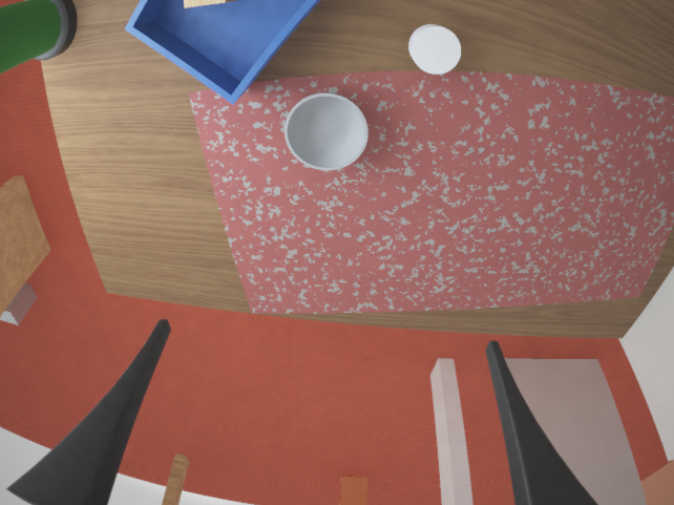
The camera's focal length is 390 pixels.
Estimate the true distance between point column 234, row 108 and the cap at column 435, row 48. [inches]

8.7 inches

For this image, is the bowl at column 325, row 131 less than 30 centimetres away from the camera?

no

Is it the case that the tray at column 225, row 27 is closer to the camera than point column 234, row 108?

yes

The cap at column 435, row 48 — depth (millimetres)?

325 millimetres

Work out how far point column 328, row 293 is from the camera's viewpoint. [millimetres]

565 millimetres

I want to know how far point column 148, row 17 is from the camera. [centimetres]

31.0 centimetres

